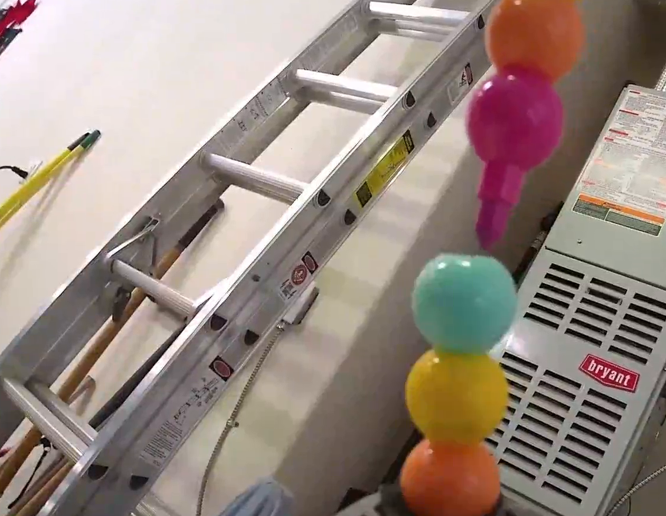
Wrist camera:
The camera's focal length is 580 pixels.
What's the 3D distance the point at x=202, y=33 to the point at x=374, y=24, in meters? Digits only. 0.8
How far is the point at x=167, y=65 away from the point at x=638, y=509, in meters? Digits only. 2.2
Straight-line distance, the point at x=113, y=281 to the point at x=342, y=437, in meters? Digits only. 0.6
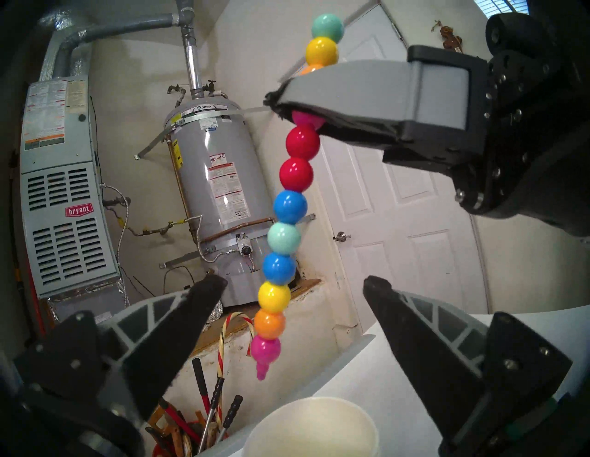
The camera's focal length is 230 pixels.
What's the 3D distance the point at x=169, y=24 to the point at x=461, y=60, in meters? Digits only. 2.0
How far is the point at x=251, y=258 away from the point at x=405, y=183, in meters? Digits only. 1.0
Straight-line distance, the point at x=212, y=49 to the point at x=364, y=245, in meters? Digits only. 2.4
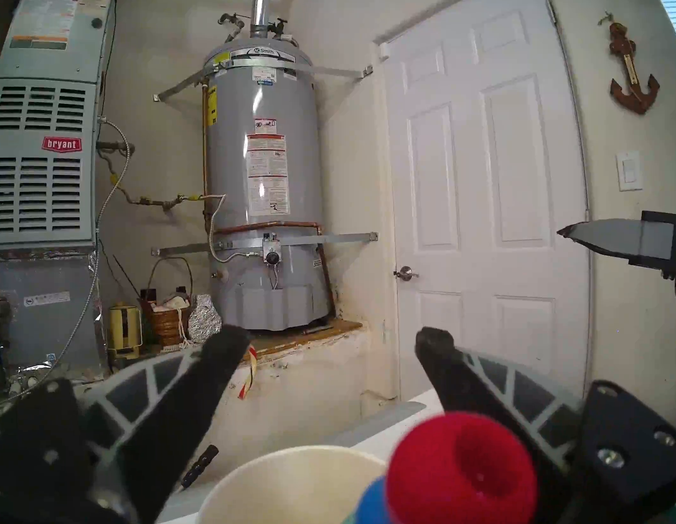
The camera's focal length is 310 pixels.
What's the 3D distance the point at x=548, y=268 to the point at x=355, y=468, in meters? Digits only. 1.1
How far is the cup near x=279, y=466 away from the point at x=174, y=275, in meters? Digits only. 1.7
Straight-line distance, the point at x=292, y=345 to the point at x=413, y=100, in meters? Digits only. 1.2
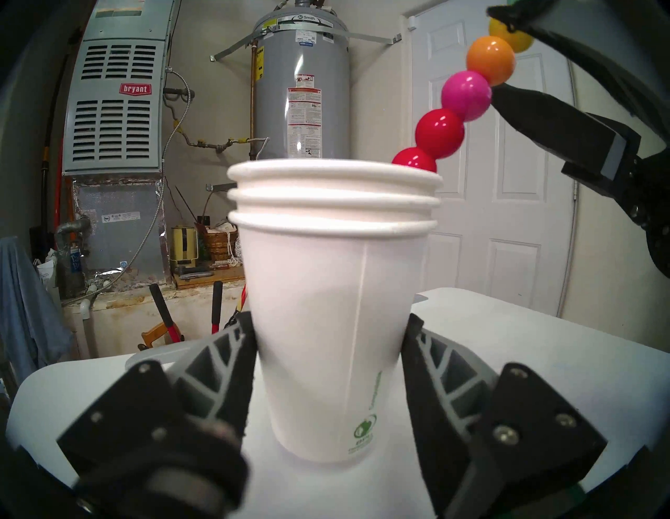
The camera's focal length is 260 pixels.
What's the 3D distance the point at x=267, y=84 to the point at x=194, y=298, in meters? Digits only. 1.2
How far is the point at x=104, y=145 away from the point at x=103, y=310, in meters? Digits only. 0.6
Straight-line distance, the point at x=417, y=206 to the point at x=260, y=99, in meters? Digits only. 1.6
